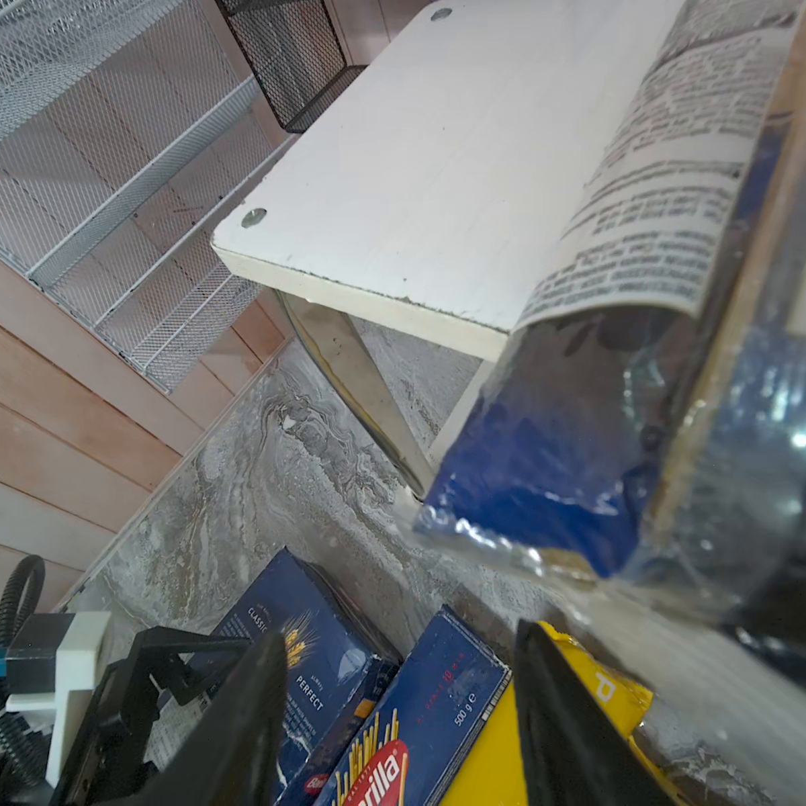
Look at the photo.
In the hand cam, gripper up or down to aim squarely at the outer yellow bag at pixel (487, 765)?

It's down.

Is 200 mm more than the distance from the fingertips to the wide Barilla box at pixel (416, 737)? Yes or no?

no

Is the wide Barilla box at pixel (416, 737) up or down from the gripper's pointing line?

Move the gripper down.

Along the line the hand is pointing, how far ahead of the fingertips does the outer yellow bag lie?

117 mm from the fingertips.

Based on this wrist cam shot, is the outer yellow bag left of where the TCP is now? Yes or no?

no

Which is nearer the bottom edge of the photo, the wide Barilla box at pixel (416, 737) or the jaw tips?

The wide Barilla box at pixel (416, 737) is closer to the bottom edge than the jaw tips.

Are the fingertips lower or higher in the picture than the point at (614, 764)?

In the picture, the fingertips appear higher than the point at (614, 764).

